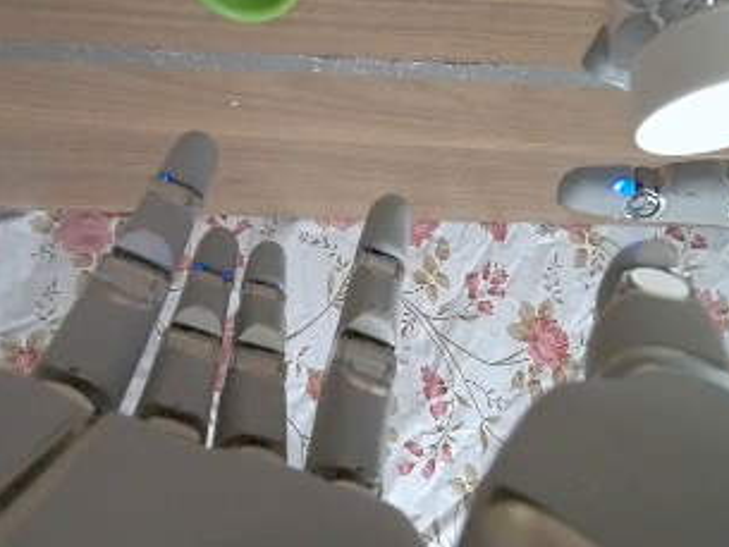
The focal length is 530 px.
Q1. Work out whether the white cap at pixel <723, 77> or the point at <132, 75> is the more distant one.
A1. The point at <132, 75>

